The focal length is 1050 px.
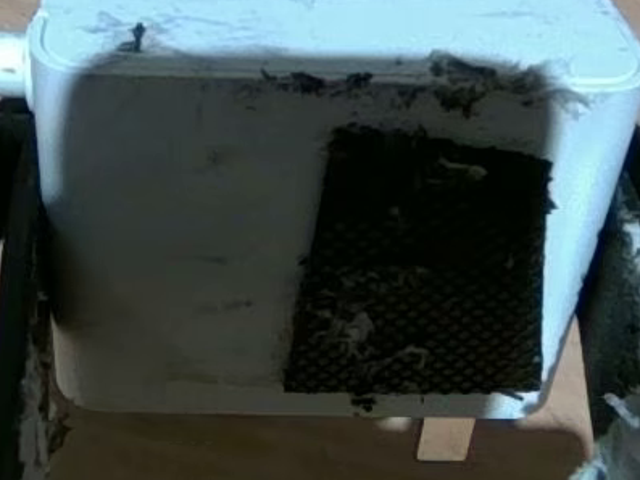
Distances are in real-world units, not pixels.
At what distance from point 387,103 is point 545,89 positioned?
15 millimetres

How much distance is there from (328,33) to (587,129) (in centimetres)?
2.7

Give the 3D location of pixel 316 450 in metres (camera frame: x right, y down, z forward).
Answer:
(-0.001, 0.035, 0.178)

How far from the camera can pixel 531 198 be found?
0.109 m

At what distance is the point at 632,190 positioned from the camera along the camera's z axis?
114 mm

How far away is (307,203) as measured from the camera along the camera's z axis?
10.8 cm

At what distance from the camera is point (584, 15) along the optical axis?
10.8 centimetres

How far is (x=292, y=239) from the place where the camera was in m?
0.110

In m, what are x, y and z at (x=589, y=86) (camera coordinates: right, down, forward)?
(0.026, -0.015, 0.102)

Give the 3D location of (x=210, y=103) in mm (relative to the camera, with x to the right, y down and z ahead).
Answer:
(-11, -13, 101)

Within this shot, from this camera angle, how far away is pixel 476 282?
11.5cm

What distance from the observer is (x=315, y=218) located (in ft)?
0.357

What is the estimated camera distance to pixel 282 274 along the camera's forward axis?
0.371ft

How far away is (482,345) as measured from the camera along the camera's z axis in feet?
0.391
